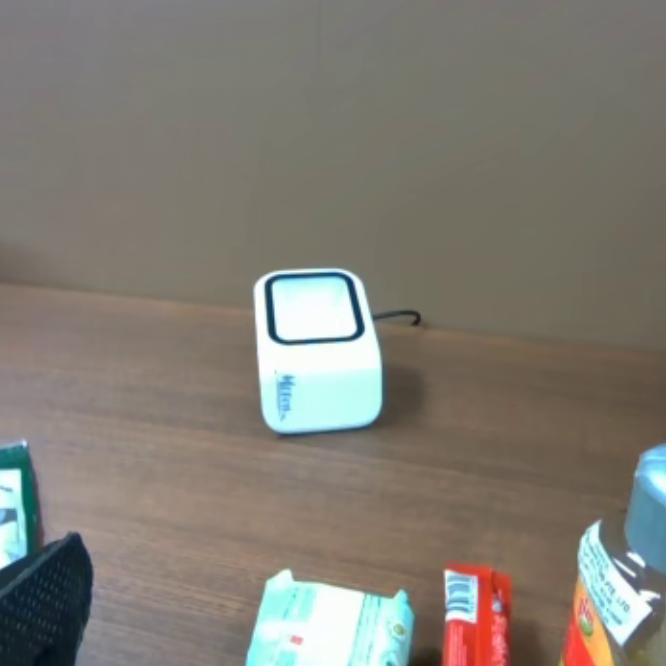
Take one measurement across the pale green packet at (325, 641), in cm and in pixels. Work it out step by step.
Physical size: about 6.9 cm
Edges: (254, 628), (407, 656)
Size in pixels = sqrt((407 - 254)^2 + (656 - 628)^2) = 156 px
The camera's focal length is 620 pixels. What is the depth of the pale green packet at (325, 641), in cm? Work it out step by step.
Distance = focal length * physical size / size in pixels = 620 * 6.9 / 156 = 27.4 cm
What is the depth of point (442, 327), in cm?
64.7
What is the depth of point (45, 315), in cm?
65.2
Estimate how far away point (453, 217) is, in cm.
59.5
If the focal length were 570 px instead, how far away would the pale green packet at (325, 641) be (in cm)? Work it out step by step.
Distance = focal length * physical size / size in pixels = 570 * 6.9 / 156 = 25.2 cm
